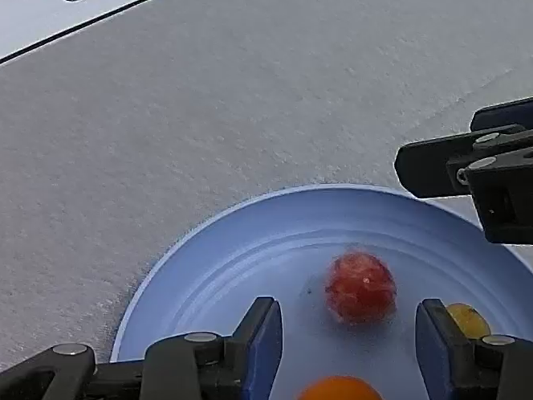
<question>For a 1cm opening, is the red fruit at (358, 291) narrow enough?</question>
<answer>no</answer>
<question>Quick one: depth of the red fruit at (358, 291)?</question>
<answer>The depth is 25.6cm.</answer>
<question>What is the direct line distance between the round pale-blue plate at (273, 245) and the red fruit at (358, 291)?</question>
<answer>4.9cm or so.</answer>
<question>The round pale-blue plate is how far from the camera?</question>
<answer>The depth is 27.8cm.</answer>
